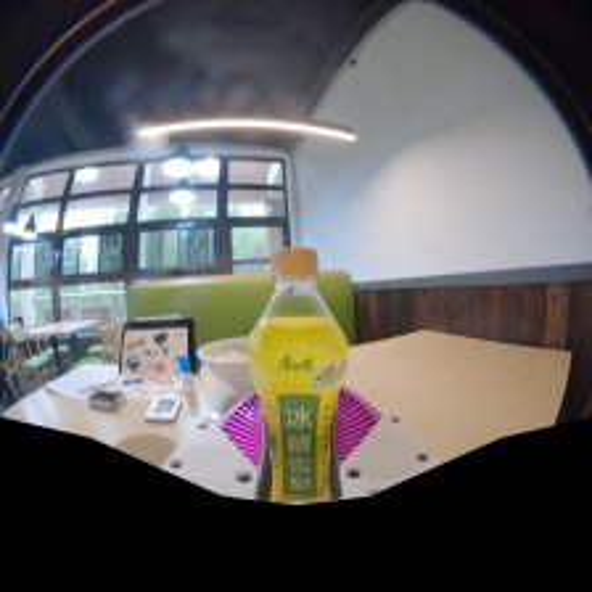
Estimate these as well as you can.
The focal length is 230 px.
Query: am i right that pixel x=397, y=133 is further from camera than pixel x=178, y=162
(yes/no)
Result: no
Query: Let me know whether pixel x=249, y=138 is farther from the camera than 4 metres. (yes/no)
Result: no
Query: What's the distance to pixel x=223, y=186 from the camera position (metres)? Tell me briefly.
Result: Depth: 2.93 metres.
